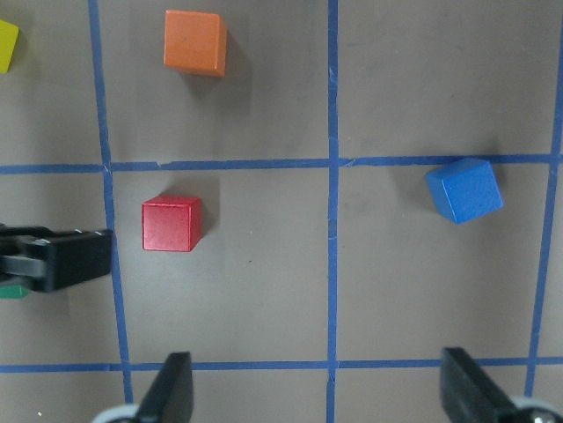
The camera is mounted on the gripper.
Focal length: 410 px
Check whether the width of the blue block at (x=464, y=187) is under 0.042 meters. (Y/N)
N
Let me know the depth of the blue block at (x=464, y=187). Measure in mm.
392 millimeters
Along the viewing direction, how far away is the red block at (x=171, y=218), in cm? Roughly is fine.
40 centimeters
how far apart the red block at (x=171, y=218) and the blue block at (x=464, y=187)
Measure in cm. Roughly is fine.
29 centimeters
